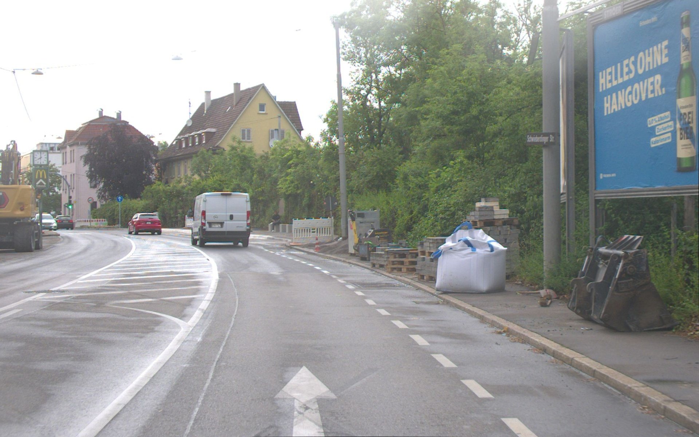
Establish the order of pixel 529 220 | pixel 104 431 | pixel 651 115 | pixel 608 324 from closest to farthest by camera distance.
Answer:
pixel 104 431
pixel 608 324
pixel 651 115
pixel 529 220

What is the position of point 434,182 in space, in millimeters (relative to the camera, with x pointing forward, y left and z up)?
(36632, -2549, 925)

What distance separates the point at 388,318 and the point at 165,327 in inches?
132

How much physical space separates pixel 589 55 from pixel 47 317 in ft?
34.0

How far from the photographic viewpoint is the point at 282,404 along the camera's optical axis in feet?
31.6

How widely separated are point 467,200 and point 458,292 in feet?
26.9

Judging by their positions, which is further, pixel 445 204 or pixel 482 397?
pixel 445 204

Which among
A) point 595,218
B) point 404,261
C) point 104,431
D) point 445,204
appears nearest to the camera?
point 104,431

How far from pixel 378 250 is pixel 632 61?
17.4m

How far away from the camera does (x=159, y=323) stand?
16102mm

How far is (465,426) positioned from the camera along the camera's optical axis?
28.5ft

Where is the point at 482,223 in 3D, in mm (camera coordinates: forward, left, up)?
(24560, -2658, -189)

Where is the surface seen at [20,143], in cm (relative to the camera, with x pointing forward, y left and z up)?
(5187, 1359, 292)

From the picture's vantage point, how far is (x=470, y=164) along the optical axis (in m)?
30.5

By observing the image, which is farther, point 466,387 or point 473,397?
point 466,387

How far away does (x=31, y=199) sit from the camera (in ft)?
152

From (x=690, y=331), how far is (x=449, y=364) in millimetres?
3316

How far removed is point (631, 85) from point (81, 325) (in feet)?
28.1

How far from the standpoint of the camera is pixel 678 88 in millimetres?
16853

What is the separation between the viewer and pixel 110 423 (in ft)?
28.7

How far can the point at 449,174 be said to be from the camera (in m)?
36.6

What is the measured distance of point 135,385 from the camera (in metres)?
10.4

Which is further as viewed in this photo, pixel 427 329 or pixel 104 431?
pixel 427 329
